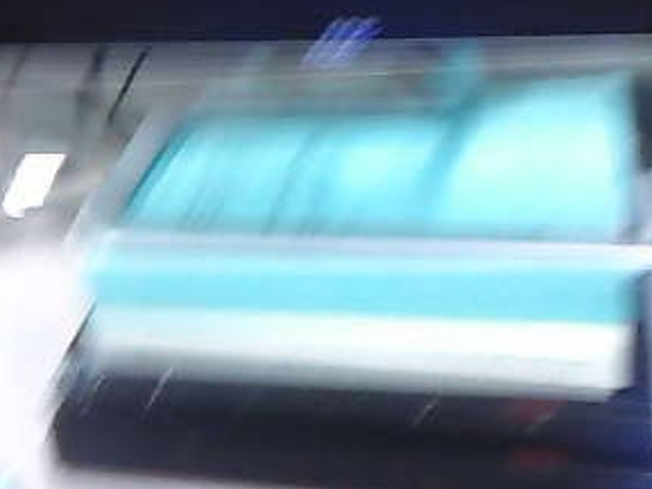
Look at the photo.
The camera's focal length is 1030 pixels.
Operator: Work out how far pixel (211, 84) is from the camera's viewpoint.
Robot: Roughly 63.3 cm.
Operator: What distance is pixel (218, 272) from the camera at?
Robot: Roughly 47.5 cm.
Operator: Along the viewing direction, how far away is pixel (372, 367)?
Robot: Roughly 47.3 cm.
